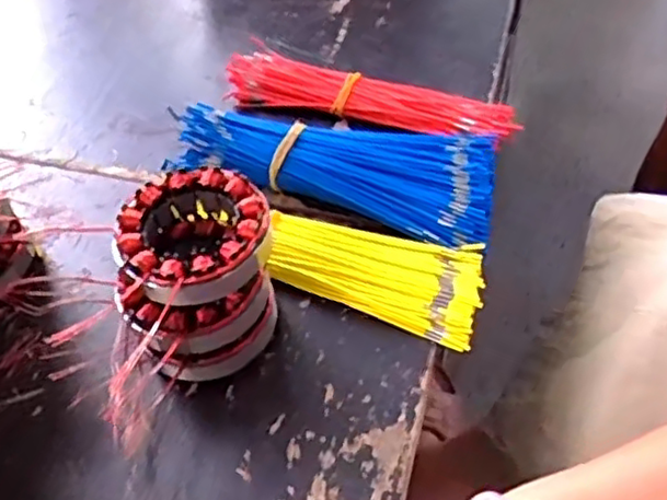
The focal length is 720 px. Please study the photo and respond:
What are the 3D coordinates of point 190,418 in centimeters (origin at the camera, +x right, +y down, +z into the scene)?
(-8.7, 10.2, 43.6)

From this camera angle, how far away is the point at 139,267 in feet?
1.269

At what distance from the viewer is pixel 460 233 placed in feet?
1.631

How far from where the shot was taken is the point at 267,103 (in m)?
0.613

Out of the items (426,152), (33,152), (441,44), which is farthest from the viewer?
(441,44)

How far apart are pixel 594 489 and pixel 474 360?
0.752 meters

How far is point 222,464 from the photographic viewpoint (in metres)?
0.414

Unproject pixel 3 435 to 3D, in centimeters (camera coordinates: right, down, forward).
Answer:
(-19.8, 11.2, 43.4)

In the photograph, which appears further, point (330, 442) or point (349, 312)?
point (349, 312)

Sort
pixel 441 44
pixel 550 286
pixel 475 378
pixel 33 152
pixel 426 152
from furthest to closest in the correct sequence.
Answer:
1. pixel 550 286
2. pixel 475 378
3. pixel 441 44
4. pixel 33 152
5. pixel 426 152

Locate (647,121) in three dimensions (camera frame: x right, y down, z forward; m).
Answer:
(0.595, -0.243, 1.348)

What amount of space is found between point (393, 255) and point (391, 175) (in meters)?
0.066

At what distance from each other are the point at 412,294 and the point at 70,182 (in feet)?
0.955

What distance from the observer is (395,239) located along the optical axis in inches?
19.39

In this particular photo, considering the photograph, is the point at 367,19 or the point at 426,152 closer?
the point at 426,152

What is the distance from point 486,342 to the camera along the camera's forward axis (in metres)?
1.083

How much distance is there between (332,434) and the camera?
41.7 cm

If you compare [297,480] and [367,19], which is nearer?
[297,480]

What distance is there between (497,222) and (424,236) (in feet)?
2.982

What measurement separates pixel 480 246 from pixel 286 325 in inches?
5.58

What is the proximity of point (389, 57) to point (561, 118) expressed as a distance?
0.797 meters

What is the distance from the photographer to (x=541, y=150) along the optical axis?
4.352 feet

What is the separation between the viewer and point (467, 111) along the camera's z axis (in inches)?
22.54
